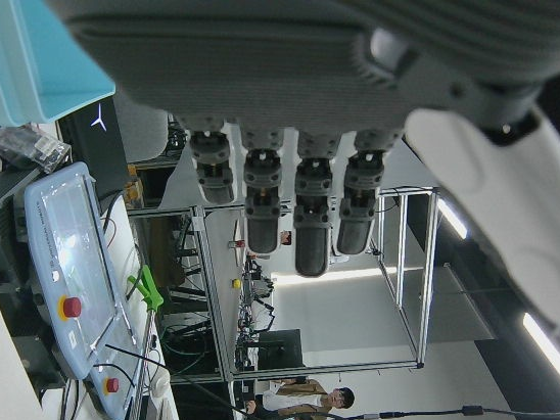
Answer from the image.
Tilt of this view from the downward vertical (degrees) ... 87
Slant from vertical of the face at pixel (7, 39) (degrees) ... 1
